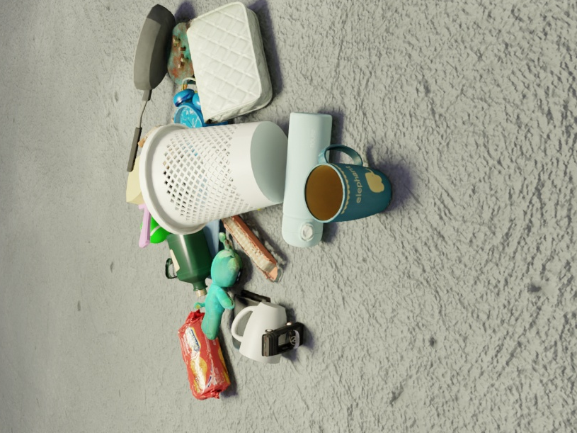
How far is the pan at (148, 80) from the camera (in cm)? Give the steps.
Endpoints: (162, 5), (130, 170)
Actual span ≈ 35.2 cm
Span in the image = √((162 - 130)² + (170 - 5)²) = 168 px
Focal length ≈ 650 px
Depth = focal length · actual span / span in the image = 650 · 35.2 / 168 = 136.2 cm
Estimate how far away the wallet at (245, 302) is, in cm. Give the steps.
Endpoints: (269, 297), (234, 346)
Actual span ≈ 11.0 cm
Span in the image = √((269 - 234)² + (346 - 297)²) = 60 px
Depth = focal length · actual span / span in the image = 650 · 11.0 / 60 = 119.2 cm
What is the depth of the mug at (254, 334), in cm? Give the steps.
Endpoints: (261, 302), (261, 362)
Actual span ≈ 10.4 cm
Span in the image = 362 - 302 = 60 px
Depth = focal length · actual span / span in the image = 650 · 10.4 / 60 = 112.7 cm
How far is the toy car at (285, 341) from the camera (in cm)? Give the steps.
Endpoints: (261, 346), (304, 332)
Actual span ≈ 7.2 cm
Span in the image = √((304 - 261)² + (346 - 332)²) = 45 px
Depth = focal length · actual span / span in the image = 650 · 7.2 / 45 = 104.0 cm
